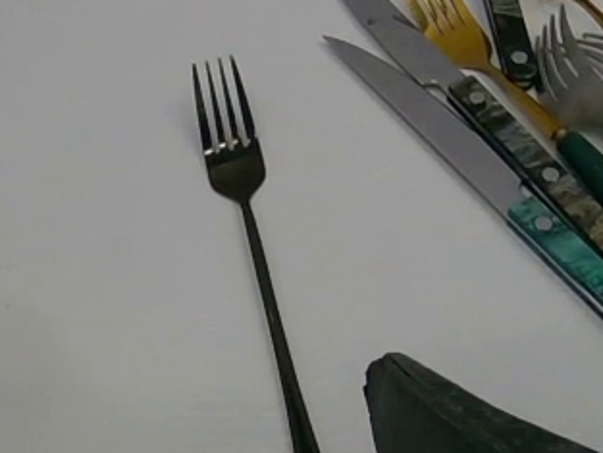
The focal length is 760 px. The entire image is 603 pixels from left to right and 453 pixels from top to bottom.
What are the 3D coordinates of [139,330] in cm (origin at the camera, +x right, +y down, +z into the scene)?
(-6.1, 3.9, 27.5)

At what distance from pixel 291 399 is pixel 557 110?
158mm

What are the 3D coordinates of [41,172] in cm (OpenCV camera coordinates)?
(-11.4, -2.4, 32.1)

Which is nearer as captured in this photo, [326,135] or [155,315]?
[155,315]

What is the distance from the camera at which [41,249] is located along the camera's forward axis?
11.73 inches

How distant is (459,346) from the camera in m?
0.27

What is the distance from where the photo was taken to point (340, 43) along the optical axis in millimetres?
349

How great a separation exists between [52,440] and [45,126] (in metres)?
0.15

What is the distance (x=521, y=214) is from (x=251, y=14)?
0.16 m

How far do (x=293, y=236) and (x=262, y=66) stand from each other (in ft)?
0.31

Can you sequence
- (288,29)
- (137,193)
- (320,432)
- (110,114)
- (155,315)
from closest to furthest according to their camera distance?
(320,432), (155,315), (137,193), (110,114), (288,29)

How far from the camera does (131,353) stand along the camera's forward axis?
0.885 feet

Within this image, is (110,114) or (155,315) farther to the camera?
(110,114)

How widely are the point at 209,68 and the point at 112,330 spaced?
0.446 feet

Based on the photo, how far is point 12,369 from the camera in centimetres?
26.8

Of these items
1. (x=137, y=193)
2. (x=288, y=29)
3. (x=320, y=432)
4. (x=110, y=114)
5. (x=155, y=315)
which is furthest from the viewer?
(x=288, y=29)

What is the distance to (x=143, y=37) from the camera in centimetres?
36.4

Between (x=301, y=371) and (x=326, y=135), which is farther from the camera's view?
(x=326, y=135)

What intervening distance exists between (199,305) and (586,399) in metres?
0.14

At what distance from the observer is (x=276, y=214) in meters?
0.30

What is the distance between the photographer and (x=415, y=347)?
266 mm

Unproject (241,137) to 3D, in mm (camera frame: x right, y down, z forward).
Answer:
(-26, -37, 321)

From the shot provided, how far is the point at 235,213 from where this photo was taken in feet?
0.99
